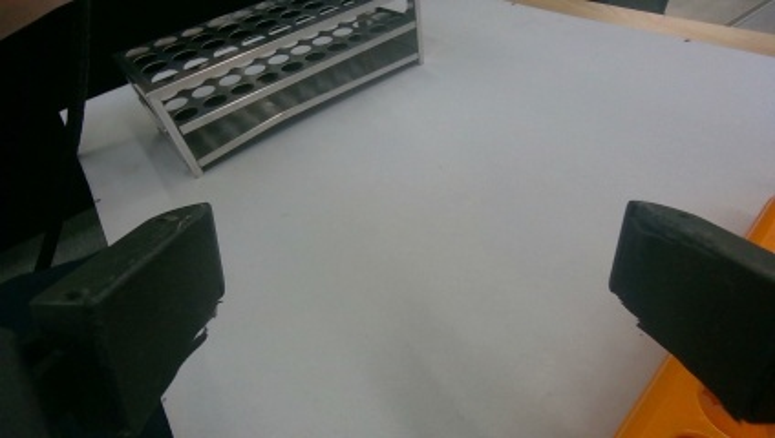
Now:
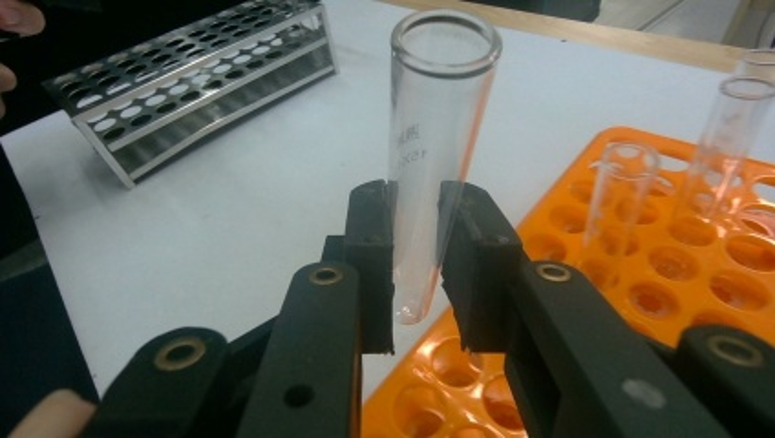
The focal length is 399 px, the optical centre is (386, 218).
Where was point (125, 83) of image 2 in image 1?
[203, 57]
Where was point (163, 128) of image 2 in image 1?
[236, 112]
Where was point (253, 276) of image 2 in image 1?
[343, 293]
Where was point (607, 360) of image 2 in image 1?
on the gripper
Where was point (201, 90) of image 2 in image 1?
[280, 71]
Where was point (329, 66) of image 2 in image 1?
[414, 55]
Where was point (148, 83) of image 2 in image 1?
[225, 60]
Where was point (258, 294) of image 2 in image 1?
[352, 317]
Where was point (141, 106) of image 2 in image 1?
[215, 86]
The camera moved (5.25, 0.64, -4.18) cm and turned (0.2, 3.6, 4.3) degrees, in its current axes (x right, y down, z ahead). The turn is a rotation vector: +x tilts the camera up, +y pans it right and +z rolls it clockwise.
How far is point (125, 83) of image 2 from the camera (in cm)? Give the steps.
Same point in image 1: (203, 57)
Lens distortion: small
Corrected for the turn = (203, 57) rotated by (-0.2, -3.6, -4.3) degrees = (160, 69)
Disparity in x = 160 − 125 = 35 px
Pixels from centre = 160 − 386 = -226 px
Depth = (focal length × move right − pixels from centre × move ahead) ÷ disparity = (399 × 5.25 − (-226) × (-4.18)) ÷ 35 = (2094.75 − 944.68) ÷ 35 = 1150.07 ÷ 35 = 32.9 cm
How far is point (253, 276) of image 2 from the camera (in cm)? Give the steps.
Same point in image 1: (343, 293)
Lens distortion: small
Corrected for the turn = (343, 293) rotated by (-0.2, -3.6, -4.3) degrees = (323, 299)
Disparity in x = 323 − 253 = 70 px
Pixels from centre = 323 − 386 = -63 px
Depth = (focal length × move right − pixels from centre × move ahead) ÷ disparity = (399 × 5.25 − (-63) × (-4.18)) ÷ 70 = (2094.75 − 263.34) ÷ 70 = 1831.41 ÷ 70 = 26.2 cm
